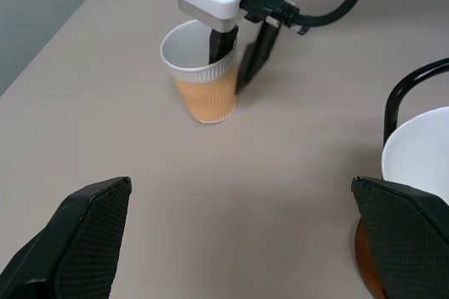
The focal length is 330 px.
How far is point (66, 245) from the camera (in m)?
0.06
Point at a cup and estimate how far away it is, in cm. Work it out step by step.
Position in the image: (207, 85)
Edges: (185, 23), (230, 114)
Apparent size = sqrt((230 - 185)^2 + (114 - 23)^2) = 102 px
Actual size ≈ 10.1 cm
Distance from the camera = focal length * actual size / apparent size = 330 * 10.1 / 102 = 32.7 cm
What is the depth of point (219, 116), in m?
0.35
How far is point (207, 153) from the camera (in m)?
0.34
